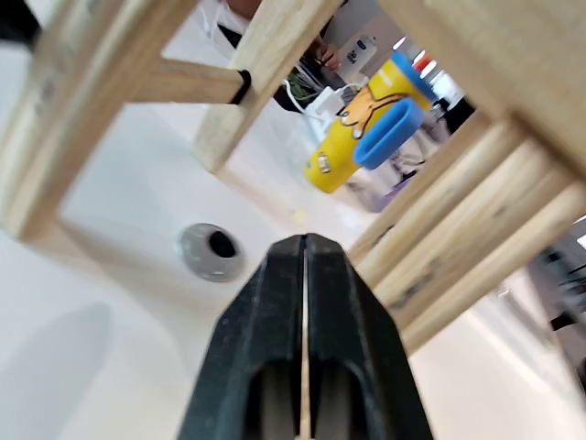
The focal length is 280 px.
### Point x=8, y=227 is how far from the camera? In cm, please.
15 cm.

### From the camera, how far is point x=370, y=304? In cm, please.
7 cm.

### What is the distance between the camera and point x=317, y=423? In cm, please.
6 cm.

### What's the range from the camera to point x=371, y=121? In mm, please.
395 mm.

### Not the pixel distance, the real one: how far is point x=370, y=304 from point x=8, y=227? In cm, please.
20 cm.

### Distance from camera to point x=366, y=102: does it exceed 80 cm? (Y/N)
N.

